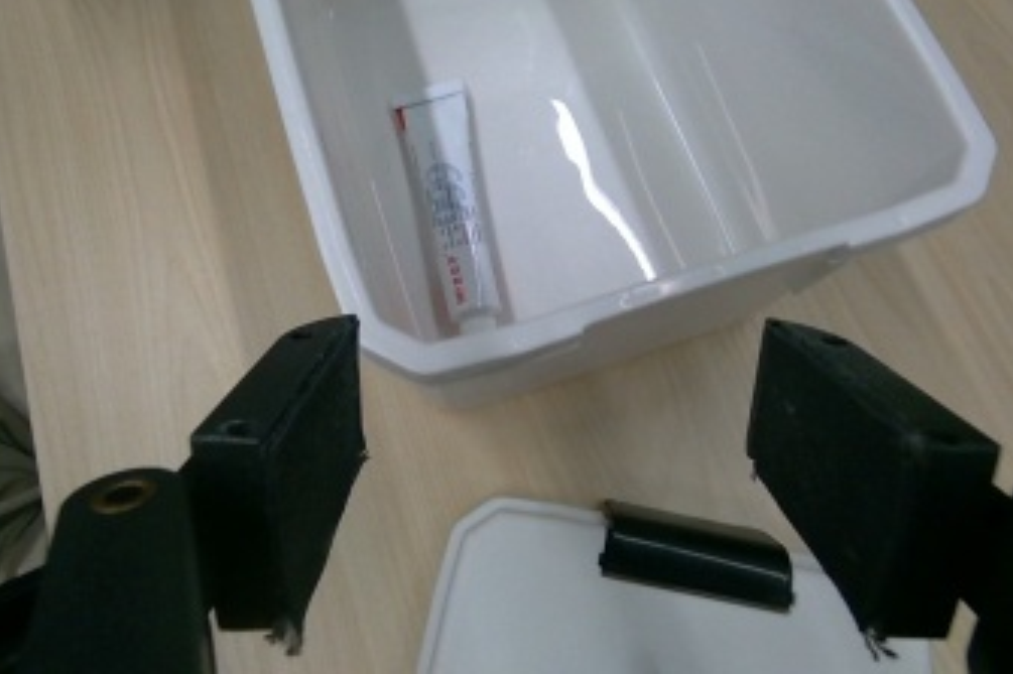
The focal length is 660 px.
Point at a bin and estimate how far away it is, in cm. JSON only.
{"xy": [787, 86], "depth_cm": 24.7}
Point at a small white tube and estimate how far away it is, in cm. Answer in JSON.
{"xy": [452, 200], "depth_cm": 30.5}
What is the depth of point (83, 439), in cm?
27.0
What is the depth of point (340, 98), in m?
0.322
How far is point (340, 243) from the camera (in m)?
0.160
